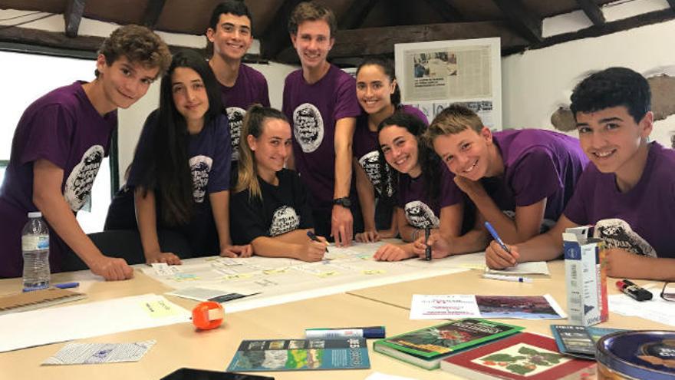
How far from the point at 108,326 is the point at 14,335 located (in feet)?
0.58

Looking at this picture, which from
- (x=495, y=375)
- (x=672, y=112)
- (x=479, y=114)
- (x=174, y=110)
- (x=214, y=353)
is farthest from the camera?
(x=479, y=114)

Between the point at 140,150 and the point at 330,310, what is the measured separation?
3.97 ft

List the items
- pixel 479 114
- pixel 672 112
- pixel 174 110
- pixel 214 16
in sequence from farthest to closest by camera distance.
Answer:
pixel 479 114 → pixel 672 112 → pixel 214 16 → pixel 174 110

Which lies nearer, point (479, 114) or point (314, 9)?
point (314, 9)

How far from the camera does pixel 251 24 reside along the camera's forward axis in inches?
99.2

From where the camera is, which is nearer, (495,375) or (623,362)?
(623,362)

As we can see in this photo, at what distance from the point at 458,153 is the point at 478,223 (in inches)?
15.8

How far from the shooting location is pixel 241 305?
1.25m

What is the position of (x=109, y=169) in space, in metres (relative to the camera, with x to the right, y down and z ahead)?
(-2.05, -0.19, 4.75)

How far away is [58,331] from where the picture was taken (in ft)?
3.58

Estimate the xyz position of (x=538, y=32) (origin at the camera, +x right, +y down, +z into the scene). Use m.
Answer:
(1.85, -1.44, 4.86)

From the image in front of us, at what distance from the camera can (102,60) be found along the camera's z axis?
175 centimetres

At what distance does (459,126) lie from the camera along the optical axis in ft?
6.12

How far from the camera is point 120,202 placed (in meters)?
2.39

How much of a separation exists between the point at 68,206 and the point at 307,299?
2.87 feet

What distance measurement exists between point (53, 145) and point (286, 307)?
92 cm

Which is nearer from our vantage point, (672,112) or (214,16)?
(214,16)

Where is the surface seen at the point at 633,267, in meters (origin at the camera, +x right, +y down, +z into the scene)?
(0.77, 0.20, 1.38)

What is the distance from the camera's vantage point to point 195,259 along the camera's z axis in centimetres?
201

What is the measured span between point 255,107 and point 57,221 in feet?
3.27

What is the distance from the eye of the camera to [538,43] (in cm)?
492

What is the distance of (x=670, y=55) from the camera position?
409 cm
